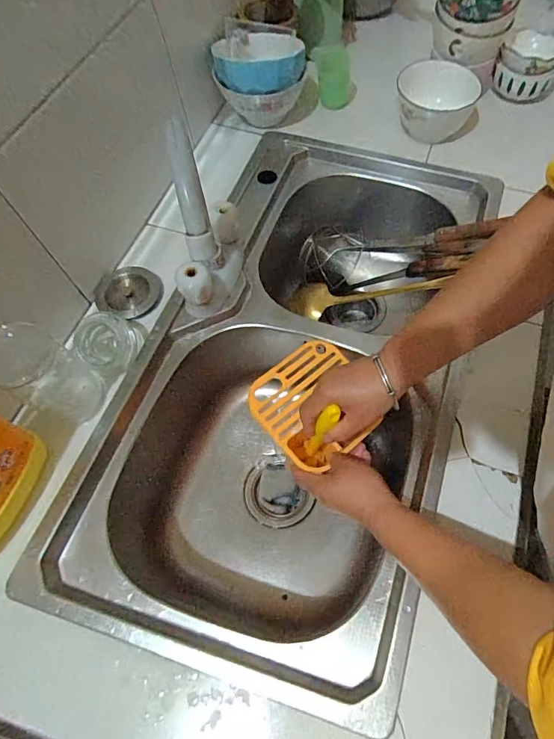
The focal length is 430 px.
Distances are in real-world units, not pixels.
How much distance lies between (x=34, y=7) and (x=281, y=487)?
0.740 meters

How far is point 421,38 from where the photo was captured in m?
0.917

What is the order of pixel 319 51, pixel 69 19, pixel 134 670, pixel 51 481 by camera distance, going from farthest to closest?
1. pixel 319 51
2. pixel 69 19
3. pixel 51 481
4. pixel 134 670

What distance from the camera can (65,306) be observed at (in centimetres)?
61.3

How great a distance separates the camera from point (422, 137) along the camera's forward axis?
716mm

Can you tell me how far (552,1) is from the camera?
0.853 metres

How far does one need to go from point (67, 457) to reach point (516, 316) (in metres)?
0.509

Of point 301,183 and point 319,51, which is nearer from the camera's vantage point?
point 301,183

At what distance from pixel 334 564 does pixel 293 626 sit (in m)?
0.101

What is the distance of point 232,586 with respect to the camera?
580 millimetres

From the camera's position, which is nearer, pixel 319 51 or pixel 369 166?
pixel 369 166

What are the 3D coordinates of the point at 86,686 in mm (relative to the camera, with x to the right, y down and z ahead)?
(-175, 298, 404)

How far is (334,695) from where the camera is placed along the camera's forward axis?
1.247 feet

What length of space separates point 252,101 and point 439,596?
2.366ft

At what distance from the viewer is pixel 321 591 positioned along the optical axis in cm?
57.3

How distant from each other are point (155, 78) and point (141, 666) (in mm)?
772

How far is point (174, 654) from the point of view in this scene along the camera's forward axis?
1.344ft

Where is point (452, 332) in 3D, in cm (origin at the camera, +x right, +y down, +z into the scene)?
(16.6, -3.3, 38.5)

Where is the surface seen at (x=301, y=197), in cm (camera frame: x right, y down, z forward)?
(4.7, -28.1, 73.1)

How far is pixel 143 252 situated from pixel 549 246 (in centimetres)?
55.2

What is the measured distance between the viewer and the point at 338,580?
0.579 m

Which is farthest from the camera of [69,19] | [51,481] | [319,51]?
[319,51]
